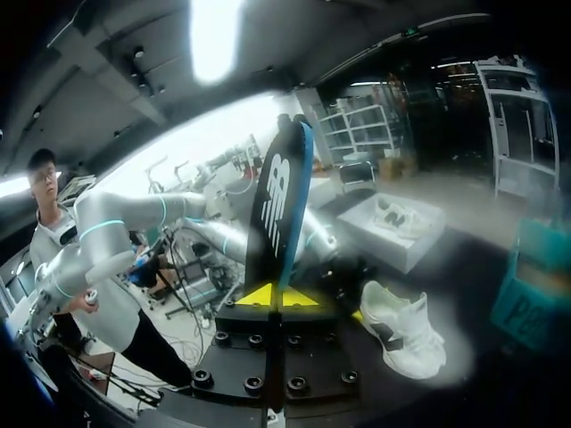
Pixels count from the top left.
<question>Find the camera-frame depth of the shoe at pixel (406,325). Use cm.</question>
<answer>26.8 cm</answer>
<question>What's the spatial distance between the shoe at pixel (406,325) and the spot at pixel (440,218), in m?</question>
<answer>0.433 m</answer>
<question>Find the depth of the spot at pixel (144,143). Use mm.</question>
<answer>3653 mm</answer>
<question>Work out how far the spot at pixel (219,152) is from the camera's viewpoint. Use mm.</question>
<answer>1467 mm</answer>
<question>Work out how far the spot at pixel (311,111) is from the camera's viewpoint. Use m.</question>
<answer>4.648 m</answer>
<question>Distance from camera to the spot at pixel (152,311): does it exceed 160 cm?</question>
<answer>yep</answer>
